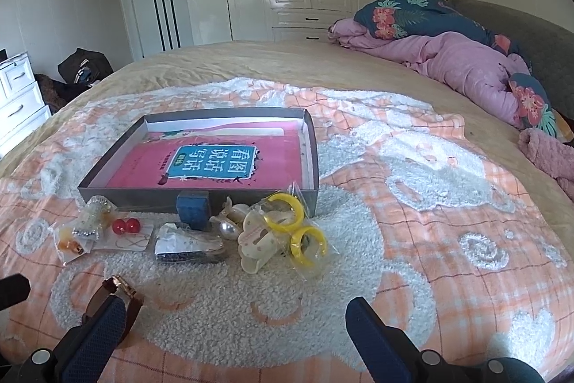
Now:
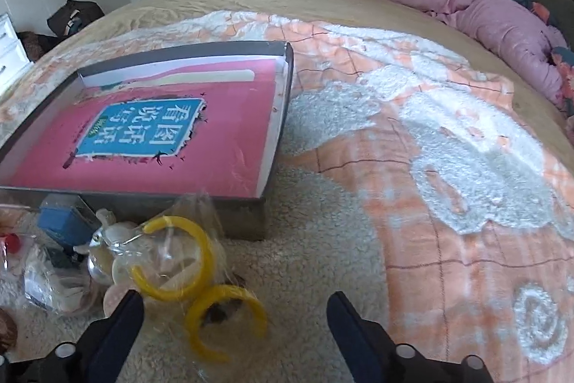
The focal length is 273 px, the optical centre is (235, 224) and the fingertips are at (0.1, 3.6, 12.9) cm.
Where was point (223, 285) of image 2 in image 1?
[307, 225]
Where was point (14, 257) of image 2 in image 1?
[137, 235]
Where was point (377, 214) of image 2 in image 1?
[369, 202]
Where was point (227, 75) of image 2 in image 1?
[265, 131]
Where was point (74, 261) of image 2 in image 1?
[205, 228]
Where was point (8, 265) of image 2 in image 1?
[130, 240]
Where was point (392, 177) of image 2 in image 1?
[375, 185]
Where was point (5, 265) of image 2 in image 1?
[127, 241]
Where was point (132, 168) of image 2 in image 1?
[220, 185]
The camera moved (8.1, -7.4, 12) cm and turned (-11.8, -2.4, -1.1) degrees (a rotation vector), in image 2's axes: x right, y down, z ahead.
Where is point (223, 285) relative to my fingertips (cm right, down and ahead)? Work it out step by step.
Same point in image 1: (307, 225)
Lens distortion: small
Corrected for the turn = (307, 225) rotated by (11.8, 2.4, 1.1) degrees = (322, 169)
Disparity in y = 169 - 285 = -116 px
Pixels from centre = 169 - 224 = -55 px
Depth = (focal length * move down - pixels from centre * move ahead) / disparity = (273 * (-7.4) - (-55) * 12) / (-116) = (-2020.2 - (-660)) / (-116) = -1360.2 / (-116) = 11.7 cm
Right of the camera = (x - centre x) * depth / focal length = (223 - 235) * 11.7 / 273 = -0.5 cm
Down from the camera = (y - centre y) * depth / focal length = (285 - 224) * 11.7 / 273 = 2.6 cm
Offset = (right, down, depth) - fingertips = (-0.5, 2.6, 11.7) - (0.1, 3.6, 12.9) = (-0.6, -1.0, -1.2) cm
Between the fingers? maybe
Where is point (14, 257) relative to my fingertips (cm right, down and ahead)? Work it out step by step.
Same point in image 1: (137, 235)
Lens distortion: too large to triangulate
Estimated depth: about 16.1 cm
Right of the camera: about -17.4 cm
Down from the camera: about 2.6 cm
Offset = (right, down, depth) - fingertips = (-17.4, 2.6, 16.1) - (0.1, 3.6, 12.9) = (-17.5, -1.0, 3.2) cm
Between the fingers? no
